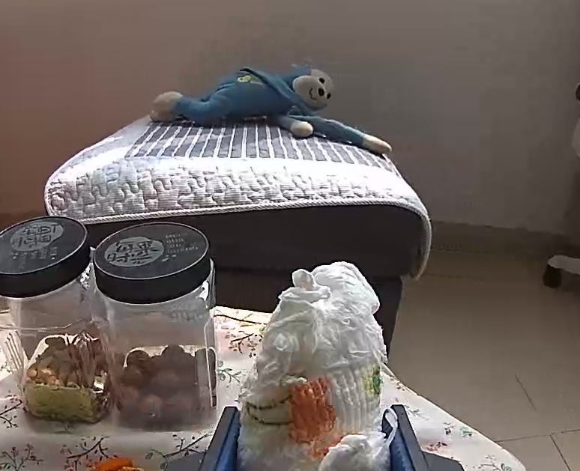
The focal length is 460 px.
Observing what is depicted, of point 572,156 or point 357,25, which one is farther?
point 572,156

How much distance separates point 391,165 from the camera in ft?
2.50

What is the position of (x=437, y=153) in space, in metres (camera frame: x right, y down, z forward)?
(0.418, -0.243, 1.270)

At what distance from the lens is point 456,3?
1.09 m

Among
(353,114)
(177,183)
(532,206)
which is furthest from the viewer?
(532,206)

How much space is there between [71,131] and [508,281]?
1.30 metres

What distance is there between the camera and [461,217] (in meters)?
1.36

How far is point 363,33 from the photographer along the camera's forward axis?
1123 mm

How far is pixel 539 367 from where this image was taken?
34.57 inches

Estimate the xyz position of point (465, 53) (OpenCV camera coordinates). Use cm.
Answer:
(46.9, -51.8, 114.6)

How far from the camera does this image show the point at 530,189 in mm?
1320

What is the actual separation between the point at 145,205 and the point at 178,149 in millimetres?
139

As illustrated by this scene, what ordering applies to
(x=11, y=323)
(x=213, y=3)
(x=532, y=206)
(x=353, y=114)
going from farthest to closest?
(x=532, y=206) → (x=353, y=114) → (x=213, y=3) → (x=11, y=323)

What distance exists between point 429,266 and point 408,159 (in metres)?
0.31

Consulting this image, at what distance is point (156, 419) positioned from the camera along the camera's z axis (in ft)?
1.22

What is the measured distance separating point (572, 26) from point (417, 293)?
0.95 metres

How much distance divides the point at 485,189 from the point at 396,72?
1.494 ft

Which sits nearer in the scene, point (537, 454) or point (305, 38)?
point (537, 454)

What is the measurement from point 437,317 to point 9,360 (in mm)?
926

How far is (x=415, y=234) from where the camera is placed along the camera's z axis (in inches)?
25.39

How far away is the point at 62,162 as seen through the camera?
120.2cm

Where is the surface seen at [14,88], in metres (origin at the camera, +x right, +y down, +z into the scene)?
(-0.772, -0.443, 1.097)

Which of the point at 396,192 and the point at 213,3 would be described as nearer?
the point at 396,192
